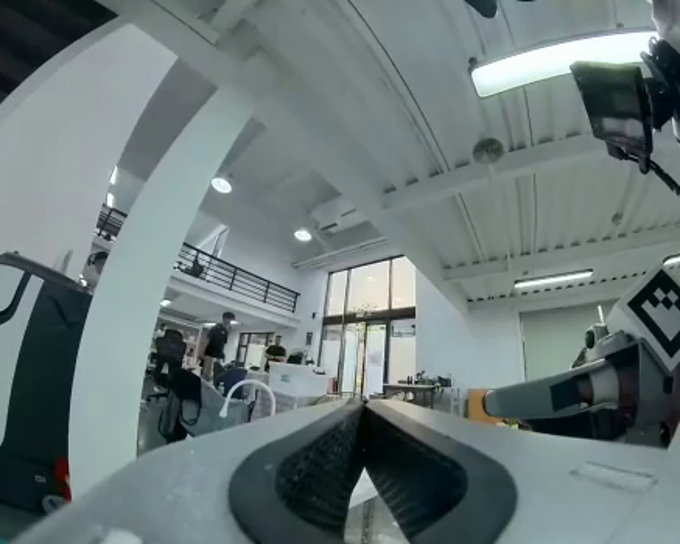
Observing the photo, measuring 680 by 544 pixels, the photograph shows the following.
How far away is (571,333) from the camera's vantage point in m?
3.316

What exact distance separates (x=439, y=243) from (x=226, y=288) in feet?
19.158

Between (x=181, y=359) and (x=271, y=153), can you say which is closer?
(x=181, y=359)

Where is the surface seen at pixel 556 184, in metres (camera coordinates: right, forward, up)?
(2.012, 1.636, 0.875)

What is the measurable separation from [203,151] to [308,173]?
16.762ft

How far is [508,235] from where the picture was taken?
2.505 metres

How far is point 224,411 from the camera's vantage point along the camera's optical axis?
0.841 meters

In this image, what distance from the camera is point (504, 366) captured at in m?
3.897

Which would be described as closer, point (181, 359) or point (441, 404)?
point (181, 359)

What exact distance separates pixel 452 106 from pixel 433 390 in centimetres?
445.4

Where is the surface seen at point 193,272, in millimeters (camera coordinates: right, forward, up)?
(-4033, 5997, 17)

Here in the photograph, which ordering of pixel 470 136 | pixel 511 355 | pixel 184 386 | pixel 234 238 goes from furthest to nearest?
1. pixel 234 238
2. pixel 511 355
3. pixel 470 136
4. pixel 184 386

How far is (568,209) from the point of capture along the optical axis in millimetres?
1832

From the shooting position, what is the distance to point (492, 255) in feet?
9.731

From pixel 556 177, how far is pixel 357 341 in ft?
18.610

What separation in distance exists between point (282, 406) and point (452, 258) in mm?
2940

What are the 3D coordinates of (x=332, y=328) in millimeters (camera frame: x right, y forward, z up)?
(-243, 6829, -1684)

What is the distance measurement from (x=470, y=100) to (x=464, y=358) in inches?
188.42

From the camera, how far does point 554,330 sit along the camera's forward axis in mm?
3576

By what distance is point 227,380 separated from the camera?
2245mm

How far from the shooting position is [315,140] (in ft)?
5.007

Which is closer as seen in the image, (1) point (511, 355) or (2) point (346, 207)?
(1) point (511, 355)

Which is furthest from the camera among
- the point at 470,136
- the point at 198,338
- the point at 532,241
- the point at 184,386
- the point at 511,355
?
the point at 198,338
